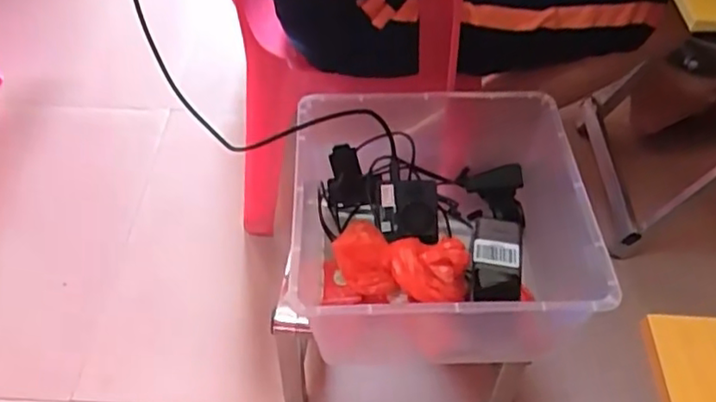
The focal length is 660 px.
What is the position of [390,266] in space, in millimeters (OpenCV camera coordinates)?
(35, 71, 712)

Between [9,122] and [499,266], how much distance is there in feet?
3.46

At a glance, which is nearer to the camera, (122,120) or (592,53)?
(592,53)

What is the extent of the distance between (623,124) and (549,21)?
55.2cm

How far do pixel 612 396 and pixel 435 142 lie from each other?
0.41 meters

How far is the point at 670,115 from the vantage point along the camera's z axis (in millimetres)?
1270

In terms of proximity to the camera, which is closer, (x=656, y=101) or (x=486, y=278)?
(x=486, y=278)

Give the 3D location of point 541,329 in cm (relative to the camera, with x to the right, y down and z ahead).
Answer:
(17.4, 12.2, 62.3)

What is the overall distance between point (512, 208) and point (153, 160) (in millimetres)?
702

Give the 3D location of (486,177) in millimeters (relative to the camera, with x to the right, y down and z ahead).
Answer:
(165, -30, 842)

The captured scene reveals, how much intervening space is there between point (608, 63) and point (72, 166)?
1022 mm

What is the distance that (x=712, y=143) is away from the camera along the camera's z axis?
1249mm

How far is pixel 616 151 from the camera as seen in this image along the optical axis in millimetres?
1334

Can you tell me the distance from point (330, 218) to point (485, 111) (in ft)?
0.78

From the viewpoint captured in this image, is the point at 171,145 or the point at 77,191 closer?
the point at 171,145

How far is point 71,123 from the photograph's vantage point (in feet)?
4.14

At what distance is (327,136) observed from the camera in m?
0.76

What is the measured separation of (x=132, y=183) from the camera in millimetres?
1278

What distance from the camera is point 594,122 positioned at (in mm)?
1292

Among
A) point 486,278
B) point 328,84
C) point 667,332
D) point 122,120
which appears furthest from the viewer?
point 122,120

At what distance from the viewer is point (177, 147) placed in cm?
121.7

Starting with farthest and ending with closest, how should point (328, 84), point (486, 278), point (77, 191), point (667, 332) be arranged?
point (77, 191)
point (328, 84)
point (486, 278)
point (667, 332)

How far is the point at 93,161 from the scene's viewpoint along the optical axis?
130.6 centimetres
